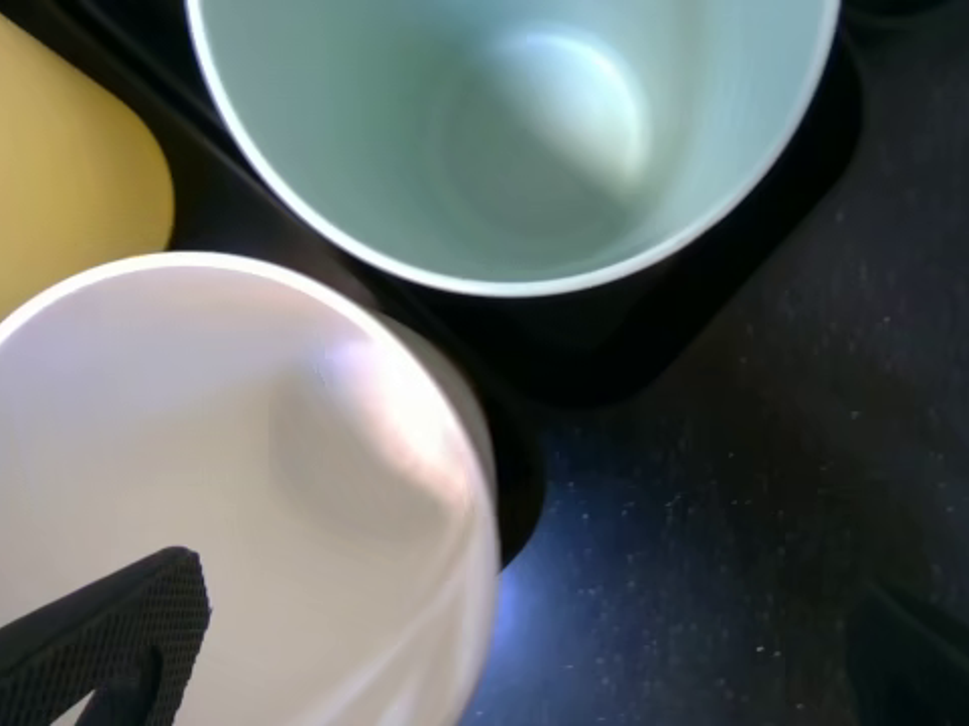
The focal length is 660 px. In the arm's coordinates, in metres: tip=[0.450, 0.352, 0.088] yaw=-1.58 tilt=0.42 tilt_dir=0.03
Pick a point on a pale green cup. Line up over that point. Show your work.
Pale green cup: pixel (509, 142)
Going straight down, the gripper lands at: (532, 471)
Offset right in the picture ≈ -0.008 m
Offset up in the picture ≈ 0.079 m
Picture right, in the arm's axes = (cos(yaw), sin(yaw)) = (cos(-1.58), sin(-1.58)) = (-0.009, -1.000)
Picture up, in the arm's axes = (-sin(yaw), cos(yaw)) = (1.000, -0.009)
Move = offset right · picture right + offset up · picture up = -0.008 · (-0.009, -1.000) + 0.079 · (1.000, -0.009) = (0.079, 0.007) m
New position = tip + move = (0.450, 0.352) + (0.079, 0.007) = (0.529, 0.359) m
Distance to move = √(0.079² + 0.007²) = 0.079 m
Lined up to begin with (within 0.02 m)? 0.079 ≥ 0.02, so no
